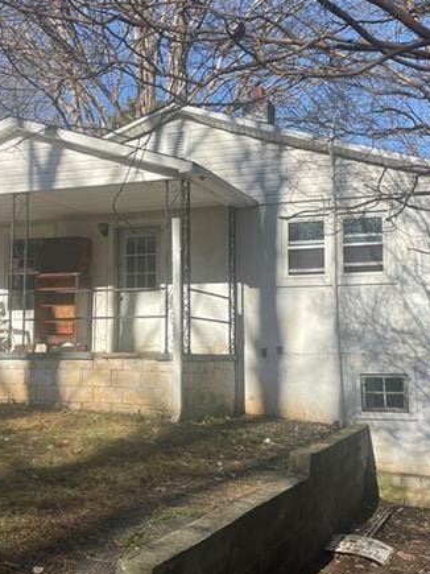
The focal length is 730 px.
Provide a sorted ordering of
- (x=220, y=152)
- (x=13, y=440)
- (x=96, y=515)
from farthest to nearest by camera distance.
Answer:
(x=220, y=152) > (x=13, y=440) > (x=96, y=515)

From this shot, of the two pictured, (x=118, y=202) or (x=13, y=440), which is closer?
(x=13, y=440)

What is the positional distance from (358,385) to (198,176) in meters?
4.06

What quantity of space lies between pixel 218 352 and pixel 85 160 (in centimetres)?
365

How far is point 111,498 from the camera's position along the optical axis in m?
6.13

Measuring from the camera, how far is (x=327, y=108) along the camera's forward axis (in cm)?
899

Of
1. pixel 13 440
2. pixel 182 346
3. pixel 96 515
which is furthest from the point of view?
pixel 182 346

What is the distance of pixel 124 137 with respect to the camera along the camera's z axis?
12.1 metres

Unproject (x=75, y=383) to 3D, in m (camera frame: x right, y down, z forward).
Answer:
(-1.96, 1.35, 10.33)

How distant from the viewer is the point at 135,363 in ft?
33.1

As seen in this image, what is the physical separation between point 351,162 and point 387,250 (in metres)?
1.44

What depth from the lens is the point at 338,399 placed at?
1116 cm

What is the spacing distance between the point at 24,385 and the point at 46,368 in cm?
42

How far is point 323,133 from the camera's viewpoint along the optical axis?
10.5 meters

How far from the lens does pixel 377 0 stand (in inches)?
138

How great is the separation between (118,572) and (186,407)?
5893mm

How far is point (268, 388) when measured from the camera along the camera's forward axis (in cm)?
1143

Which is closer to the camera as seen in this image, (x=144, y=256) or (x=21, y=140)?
(x=21, y=140)

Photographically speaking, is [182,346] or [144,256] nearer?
[182,346]

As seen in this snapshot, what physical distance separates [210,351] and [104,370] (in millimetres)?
2025

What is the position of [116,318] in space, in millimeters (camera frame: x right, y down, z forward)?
(-1611, 515, 11985)

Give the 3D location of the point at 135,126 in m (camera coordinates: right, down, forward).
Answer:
(-1.34, -2.69, 12.16)

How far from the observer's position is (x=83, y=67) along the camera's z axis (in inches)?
208
